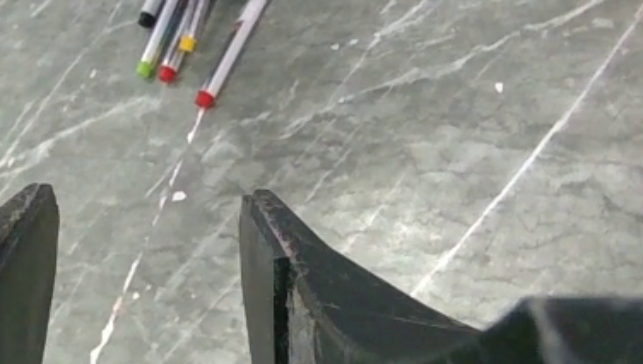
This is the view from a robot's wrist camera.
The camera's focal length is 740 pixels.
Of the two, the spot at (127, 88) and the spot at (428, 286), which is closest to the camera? Going with the spot at (428, 286).
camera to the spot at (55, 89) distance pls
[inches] The camera is 19.3 inches from the spot at (55, 89).
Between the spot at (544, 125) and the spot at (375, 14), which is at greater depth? Looks like the spot at (375, 14).
